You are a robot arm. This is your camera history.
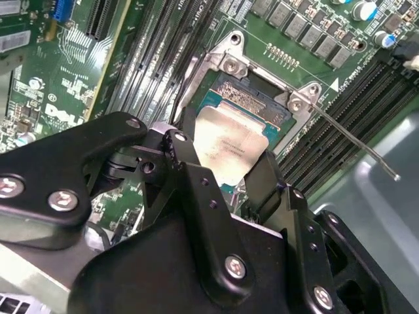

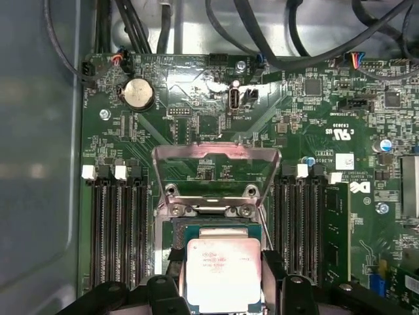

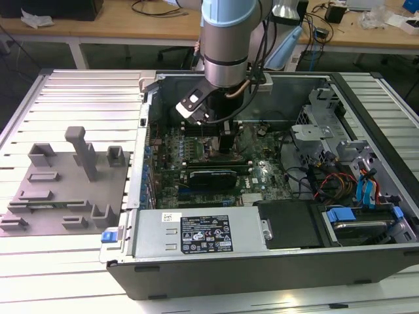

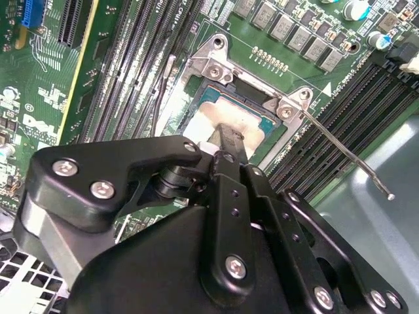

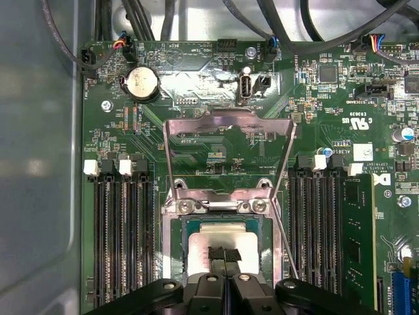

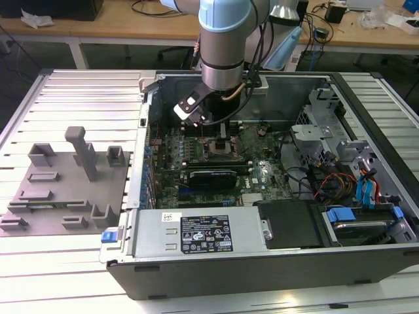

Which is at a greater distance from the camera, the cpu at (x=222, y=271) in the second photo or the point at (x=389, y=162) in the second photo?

Of the two, the cpu at (x=222, y=271) in the second photo and the point at (x=389, y=162) in the second photo, the farther is the point at (x=389, y=162) in the second photo.

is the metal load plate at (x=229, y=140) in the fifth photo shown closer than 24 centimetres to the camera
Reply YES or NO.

YES

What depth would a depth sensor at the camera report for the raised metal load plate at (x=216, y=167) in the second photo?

The estimated depth of the raised metal load plate at (x=216, y=167) in the second photo from the camera is 18.1 centimetres.

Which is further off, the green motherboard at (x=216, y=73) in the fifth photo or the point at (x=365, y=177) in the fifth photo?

Of the green motherboard at (x=216, y=73) in the fifth photo and the point at (x=365, y=177) in the fifth photo, the one sitting further away is the green motherboard at (x=216, y=73) in the fifth photo.

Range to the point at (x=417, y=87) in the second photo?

The depth of the point at (x=417, y=87) in the second photo is 18.6 centimetres.

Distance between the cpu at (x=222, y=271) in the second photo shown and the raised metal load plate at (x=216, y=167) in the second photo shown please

The distance of the cpu at (x=222, y=271) in the second photo shown from the raised metal load plate at (x=216, y=167) in the second photo shown is about 6.9 centimetres.

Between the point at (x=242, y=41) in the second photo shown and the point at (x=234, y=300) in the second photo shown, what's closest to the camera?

Between the point at (x=242, y=41) in the second photo shown and the point at (x=234, y=300) in the second photo shown, the one more in the foreground is the point at (x=234, y=300) in the second photo shown.

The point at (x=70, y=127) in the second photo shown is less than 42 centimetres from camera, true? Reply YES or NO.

YES

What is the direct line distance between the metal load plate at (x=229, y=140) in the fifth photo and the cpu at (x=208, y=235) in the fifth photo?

The estimated distance from the cpu at (x=208, y=235) in the fifth photo to the metal load plate at (x=229, y=140) in the fifth photo is 6.2 centimetres.

